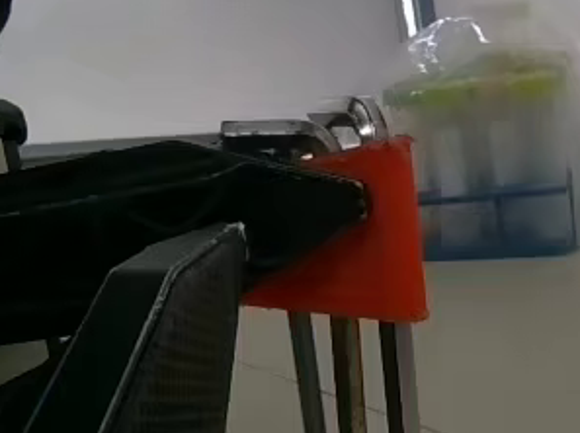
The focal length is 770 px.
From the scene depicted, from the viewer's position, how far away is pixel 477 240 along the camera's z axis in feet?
1.739

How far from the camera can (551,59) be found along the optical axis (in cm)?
54.6

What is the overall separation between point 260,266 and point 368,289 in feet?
0.057

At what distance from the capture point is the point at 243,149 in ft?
0.404

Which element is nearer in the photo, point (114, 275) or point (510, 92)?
point (114, 275)

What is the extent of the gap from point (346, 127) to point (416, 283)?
0.032m

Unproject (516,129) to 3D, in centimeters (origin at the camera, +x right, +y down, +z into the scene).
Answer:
(15.5, -5.9, 51.3)

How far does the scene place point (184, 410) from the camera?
0.076 metres

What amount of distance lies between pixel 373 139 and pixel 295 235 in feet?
0.089

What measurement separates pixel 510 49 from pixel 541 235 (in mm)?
160

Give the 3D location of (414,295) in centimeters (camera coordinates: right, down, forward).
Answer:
(2.0, 1.2, 12.0)

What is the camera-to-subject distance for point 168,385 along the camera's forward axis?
73 millimetres

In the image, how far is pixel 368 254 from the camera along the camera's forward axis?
121 mm

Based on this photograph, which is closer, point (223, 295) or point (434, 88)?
point (223, 295)

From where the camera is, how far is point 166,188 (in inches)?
4.62

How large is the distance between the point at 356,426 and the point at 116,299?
80 millimetres

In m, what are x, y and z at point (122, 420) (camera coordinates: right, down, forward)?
(-0.013, 0.016, 0.064)

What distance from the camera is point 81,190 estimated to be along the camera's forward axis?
121mm

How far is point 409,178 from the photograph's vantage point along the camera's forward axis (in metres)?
0.118
